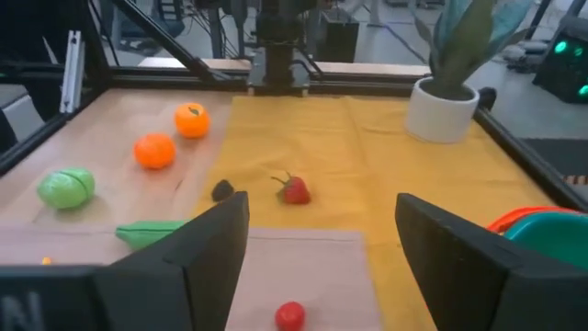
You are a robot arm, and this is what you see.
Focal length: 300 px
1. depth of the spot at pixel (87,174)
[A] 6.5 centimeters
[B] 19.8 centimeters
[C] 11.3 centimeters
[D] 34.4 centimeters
D
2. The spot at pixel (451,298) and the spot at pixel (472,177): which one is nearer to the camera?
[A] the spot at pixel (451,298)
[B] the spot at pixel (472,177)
A
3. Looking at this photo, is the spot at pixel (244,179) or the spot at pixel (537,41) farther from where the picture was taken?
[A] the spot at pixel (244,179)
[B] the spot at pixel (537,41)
B
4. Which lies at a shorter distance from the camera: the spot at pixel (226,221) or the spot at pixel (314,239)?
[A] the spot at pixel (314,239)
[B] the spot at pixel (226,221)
B
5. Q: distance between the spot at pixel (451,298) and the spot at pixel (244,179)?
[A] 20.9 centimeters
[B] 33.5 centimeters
B
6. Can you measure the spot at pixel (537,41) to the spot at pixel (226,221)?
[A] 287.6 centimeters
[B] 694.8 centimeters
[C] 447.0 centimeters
C
